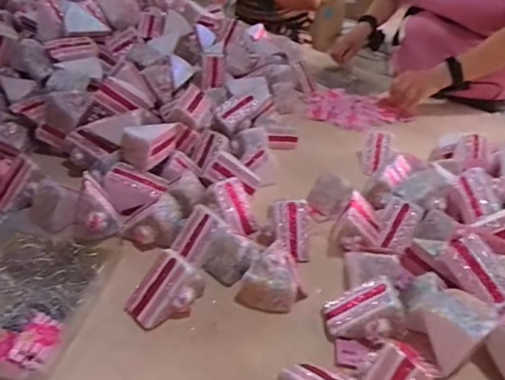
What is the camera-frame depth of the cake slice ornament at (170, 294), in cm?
50.9
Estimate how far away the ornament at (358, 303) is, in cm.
52.1
